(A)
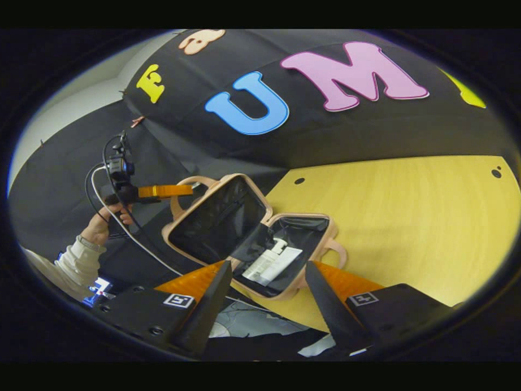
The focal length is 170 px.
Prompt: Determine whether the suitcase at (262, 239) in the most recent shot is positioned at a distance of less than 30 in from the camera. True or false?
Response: True.

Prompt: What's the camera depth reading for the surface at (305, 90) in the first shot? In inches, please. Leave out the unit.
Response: 15.7

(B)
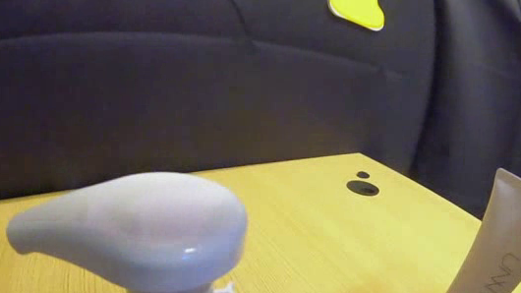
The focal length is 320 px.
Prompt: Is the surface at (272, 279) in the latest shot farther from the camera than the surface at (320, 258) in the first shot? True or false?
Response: False.

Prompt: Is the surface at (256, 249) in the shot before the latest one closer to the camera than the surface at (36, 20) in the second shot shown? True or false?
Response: False.

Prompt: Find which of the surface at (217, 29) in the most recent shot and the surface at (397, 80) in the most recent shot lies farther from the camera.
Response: surface at (397, 80) in the most recent shot

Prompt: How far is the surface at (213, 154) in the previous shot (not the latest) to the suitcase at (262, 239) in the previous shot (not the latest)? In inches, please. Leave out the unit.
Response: 21.7

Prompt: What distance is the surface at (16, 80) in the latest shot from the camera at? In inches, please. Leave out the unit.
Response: 10.9

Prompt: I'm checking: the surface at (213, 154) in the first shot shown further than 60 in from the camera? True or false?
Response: False.

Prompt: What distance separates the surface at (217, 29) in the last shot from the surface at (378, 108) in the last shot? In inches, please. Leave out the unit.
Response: 15.6

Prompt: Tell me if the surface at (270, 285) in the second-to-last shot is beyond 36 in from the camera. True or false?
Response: False.

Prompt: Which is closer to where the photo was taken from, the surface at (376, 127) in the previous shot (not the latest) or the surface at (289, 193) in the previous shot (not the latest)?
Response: surface at (376, 127) in the previous shot (not the latest)

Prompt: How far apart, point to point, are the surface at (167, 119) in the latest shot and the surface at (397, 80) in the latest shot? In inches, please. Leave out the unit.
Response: 19.7

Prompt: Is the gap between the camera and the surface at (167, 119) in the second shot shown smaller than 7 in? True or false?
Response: False.

